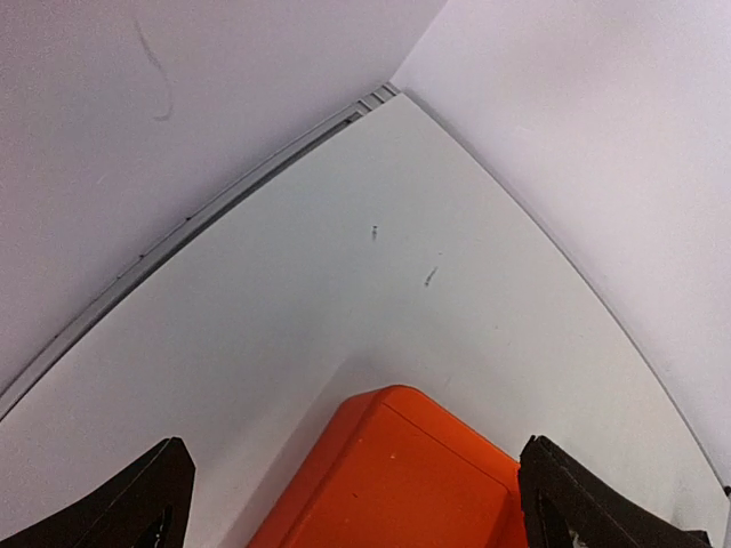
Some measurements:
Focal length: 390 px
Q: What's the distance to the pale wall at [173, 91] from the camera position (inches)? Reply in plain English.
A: From the viewpoint of this photo, the pale wall at [173, 91] is 6.0 inches away.
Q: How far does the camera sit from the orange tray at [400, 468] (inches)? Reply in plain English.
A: The orange tray at [400, 468] lies at roughly 10.0 inches from the camera.
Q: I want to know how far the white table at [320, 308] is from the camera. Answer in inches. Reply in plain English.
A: The distance between the lens and the white table at [320, 308] is 11.1 inches.
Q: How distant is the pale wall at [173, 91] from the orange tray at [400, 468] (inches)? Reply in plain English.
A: distance from the orange tray at [400, 468] to the pale wall at [173, 91] is roughly 10.7 inches
